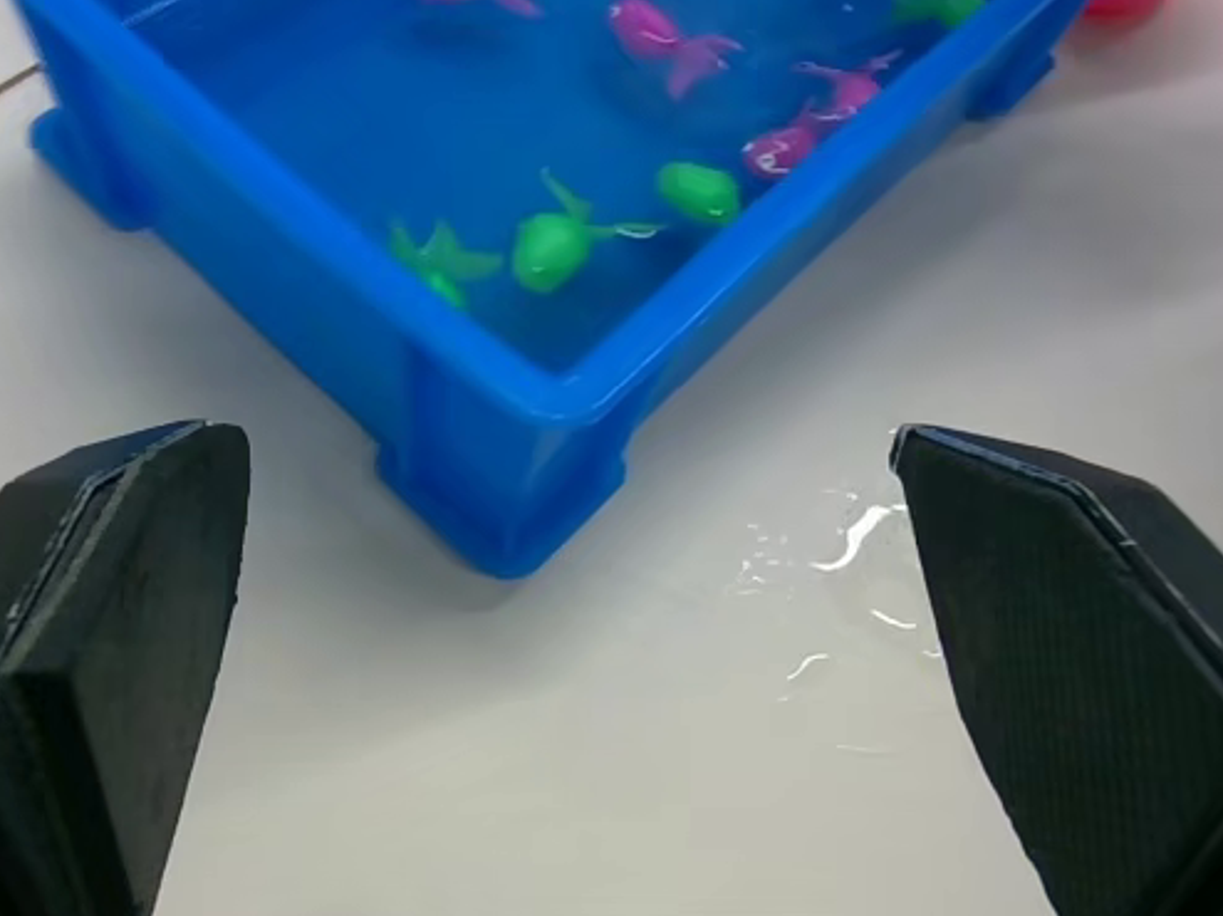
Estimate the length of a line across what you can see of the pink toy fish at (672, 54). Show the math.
True size ≈ 3.3 cm
Edges: (610, 25), (713, 74)
Size in the image = √((713 − 610)² + (74 − 25)²) = 114 px
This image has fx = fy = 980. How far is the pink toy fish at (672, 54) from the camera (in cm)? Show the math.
Distance = focal length × true size / size in the image = 980 × 3.3 / 114 = 28.4 cm
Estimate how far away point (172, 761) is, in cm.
7.5
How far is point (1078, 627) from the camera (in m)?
0.071
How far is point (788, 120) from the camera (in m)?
0.281
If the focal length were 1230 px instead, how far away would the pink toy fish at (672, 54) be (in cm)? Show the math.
Distance = focal length × true size / size in the image = 1230 × 3.3 / 114 = 35.6 cm
